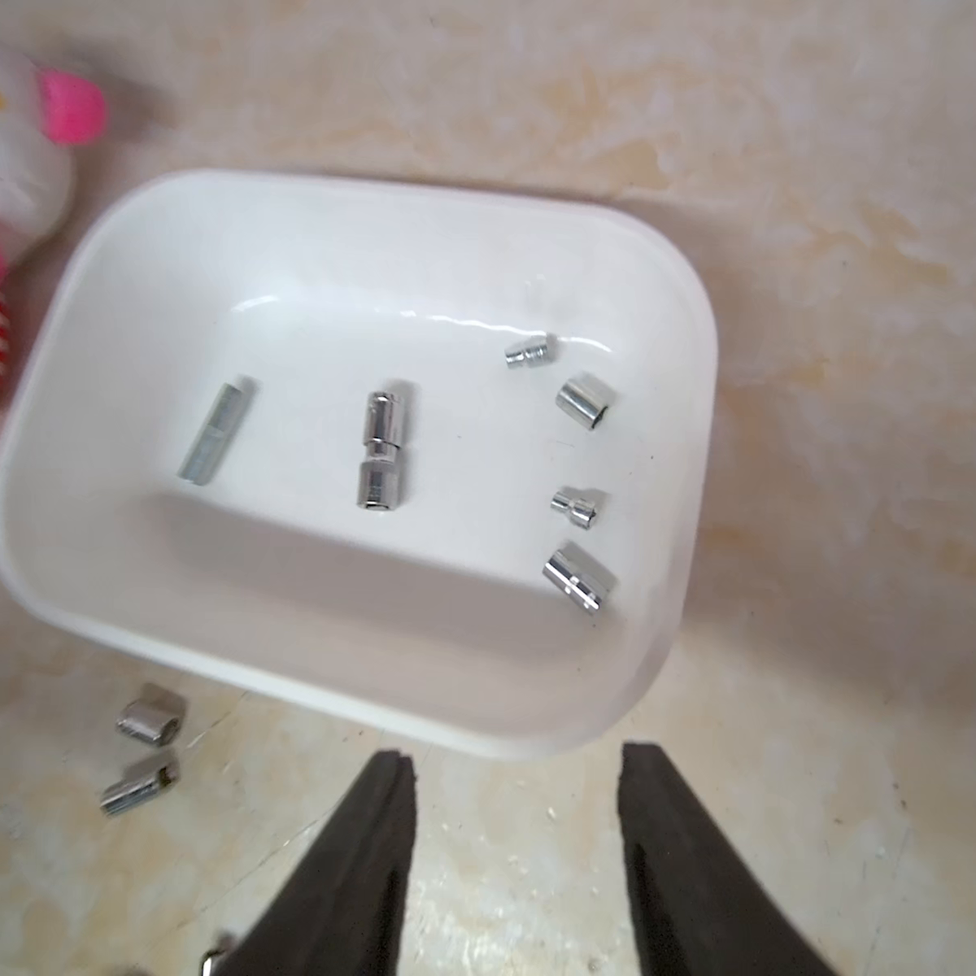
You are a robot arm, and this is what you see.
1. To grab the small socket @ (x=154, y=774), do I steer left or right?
left
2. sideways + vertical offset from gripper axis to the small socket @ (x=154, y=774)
left 15.1 cm, down 11.9 cm
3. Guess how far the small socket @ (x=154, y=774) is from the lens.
approx. 23.1 cm
